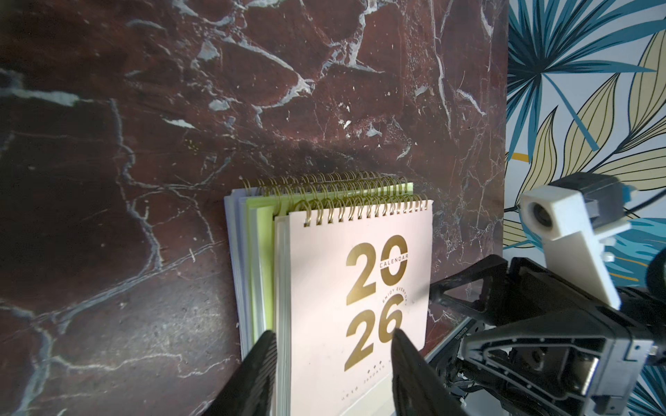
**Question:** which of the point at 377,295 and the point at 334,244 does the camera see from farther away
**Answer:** the point at 377,295

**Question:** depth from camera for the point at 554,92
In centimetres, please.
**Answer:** 51.9 cm

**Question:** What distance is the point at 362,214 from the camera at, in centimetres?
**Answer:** 15.2 cm

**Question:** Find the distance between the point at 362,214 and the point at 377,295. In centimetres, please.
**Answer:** 5.8 cm

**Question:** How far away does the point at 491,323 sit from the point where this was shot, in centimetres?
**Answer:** 23.6 cm

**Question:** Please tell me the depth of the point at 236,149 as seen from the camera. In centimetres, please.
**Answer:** 16.9 cm

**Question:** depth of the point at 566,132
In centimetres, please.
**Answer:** 50.9 cm

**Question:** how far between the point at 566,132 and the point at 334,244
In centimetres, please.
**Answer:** 65.7 cm

